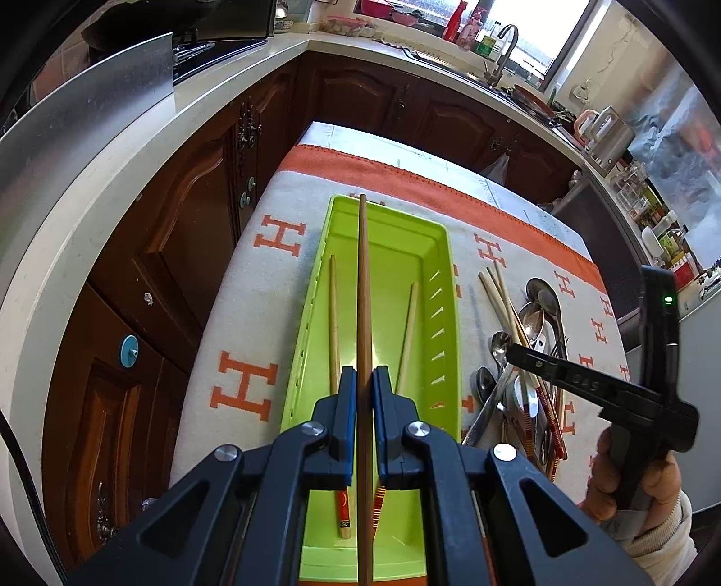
[request] If I'm looking through this camera, how far away is the spot at pixel (411,419)?
A) 12.7 cm
B) 8.7 cm
C) 4.1 cm
D) 6.0 cm
[reply] B)
[request] Tell me which of the spot at pixel (265,238) and the spot at pixel (312,391) sits nearer to the lens.
A) the spot at pixel (265,238)
B) the spot at pixel (312,391)
[reply] B)
[request] Along the viewing direction, how far away is the spot at pixel (262,247)?
A) 24.9 cm
B) 13.8 cm
[reply] A)
[request] how far away is the spot at pixel (293,334) from the camera in this shot
A) 41.4 cm
B) 11.5 cm
C) 6.1 cm
D) 21.8 cm
[reply] D)
